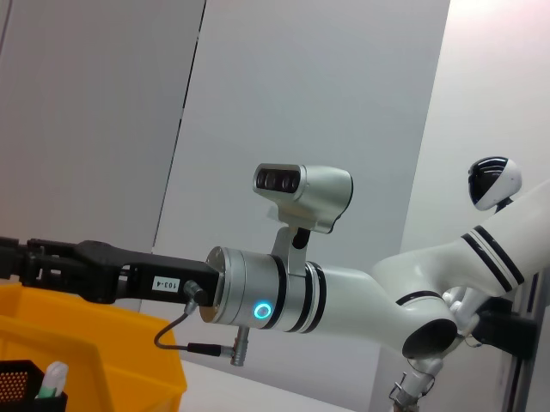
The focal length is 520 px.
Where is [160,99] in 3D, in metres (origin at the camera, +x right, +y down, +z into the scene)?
(-0.169, -0.168, 0.815)

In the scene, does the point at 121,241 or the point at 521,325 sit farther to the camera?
the point at 521,325

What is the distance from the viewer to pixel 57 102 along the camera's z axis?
59.3cm

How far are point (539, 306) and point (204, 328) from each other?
4.595 feet

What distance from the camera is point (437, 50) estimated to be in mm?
825

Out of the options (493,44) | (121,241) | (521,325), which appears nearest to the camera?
(121,241)

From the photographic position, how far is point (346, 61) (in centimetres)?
83.8

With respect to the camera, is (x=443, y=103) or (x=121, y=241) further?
(x=443, y=103)

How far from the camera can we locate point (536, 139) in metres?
2.390

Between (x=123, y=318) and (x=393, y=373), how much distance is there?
1.963 m

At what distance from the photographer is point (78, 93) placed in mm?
626

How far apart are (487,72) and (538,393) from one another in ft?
4.561

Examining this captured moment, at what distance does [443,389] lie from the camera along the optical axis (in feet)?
7.786

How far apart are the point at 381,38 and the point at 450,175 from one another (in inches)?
68.60

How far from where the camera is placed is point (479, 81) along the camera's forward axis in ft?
7.866

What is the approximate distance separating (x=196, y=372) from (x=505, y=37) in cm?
222.7

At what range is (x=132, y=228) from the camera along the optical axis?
32.12 inches

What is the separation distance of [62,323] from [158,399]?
0.151 meters

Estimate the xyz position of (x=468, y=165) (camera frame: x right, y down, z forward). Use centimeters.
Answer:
(91.6, -19.8, 242.5)

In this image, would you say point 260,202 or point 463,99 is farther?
point 463,99

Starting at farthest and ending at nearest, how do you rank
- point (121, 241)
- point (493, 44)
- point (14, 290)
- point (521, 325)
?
point (493, 44)
point (521, 325)
point (121, 241)
point (14, 290)

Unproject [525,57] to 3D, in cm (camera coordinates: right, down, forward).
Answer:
(114.5, -67.7, 236.5)

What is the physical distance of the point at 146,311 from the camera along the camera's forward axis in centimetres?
87.5
